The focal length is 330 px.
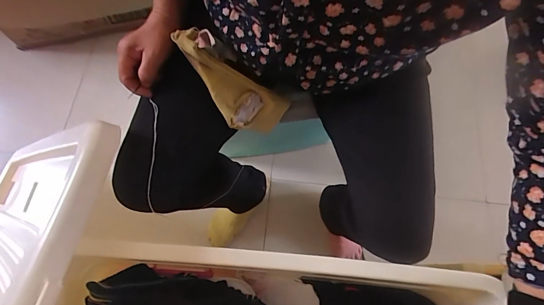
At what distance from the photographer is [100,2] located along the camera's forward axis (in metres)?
1.213

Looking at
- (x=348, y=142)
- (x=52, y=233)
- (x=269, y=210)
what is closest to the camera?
(x=52, y=233)

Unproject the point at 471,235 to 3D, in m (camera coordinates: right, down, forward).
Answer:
(0.537, 0.224, 0.885)

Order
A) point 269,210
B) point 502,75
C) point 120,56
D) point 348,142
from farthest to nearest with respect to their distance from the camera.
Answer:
point 502,75 → point 269,210 → point 348,142 → point 120,56

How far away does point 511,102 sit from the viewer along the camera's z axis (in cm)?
30.4

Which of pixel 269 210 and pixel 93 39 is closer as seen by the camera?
pixel 269 210

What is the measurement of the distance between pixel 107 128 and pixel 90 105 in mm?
637

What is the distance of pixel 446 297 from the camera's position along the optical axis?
531 mm

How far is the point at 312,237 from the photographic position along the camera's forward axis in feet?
2.790

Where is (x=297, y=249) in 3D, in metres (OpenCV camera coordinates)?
(0.064, 0.247, 0.836)

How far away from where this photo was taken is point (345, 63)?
39.0cm

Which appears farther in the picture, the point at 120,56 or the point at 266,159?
the point at 266,159

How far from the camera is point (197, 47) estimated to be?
0.435 meters

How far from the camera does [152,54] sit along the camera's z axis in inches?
17.35

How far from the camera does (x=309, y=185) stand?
899 millimetres

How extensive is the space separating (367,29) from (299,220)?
63.5cm

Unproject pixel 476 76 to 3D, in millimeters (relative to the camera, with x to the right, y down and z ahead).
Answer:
(634, -236, 1019)

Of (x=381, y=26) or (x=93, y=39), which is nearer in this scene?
(x=381, y=26)

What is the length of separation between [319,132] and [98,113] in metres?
0.651

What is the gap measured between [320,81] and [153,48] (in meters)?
0.230

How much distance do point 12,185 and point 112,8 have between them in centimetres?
77.5

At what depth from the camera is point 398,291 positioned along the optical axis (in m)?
0.580

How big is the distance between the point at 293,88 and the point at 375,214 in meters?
0.249
